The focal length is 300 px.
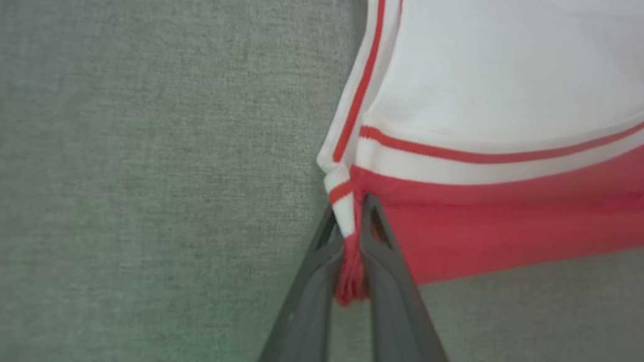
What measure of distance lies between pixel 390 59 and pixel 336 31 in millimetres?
24

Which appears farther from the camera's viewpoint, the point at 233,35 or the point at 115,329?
the point at 233,35

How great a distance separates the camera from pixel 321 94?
0.113 metres

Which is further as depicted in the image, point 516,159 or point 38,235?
point 516,159

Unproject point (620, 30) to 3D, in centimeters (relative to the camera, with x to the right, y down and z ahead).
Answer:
(15.1, -7.7, 13.6)

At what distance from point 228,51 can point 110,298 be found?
91 millimetres

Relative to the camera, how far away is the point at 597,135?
122 mm

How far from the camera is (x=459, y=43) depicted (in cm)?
12.6

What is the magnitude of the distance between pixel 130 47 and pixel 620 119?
206 mm

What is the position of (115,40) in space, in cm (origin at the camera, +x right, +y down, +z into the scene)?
(-7.2, -4.9, 11.0)

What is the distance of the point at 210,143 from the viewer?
106 mm

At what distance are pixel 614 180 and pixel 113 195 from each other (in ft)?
0.641

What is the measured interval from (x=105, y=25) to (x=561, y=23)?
0.634 feet

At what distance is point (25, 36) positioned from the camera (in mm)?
108

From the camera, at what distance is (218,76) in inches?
4.37

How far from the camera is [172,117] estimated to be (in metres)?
0.106

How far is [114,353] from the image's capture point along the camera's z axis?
90mm

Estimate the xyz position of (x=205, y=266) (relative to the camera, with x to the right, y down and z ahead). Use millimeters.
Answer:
(-37, 27, 98)

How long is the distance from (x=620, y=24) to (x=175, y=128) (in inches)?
8.36

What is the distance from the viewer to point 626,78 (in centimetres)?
13.0
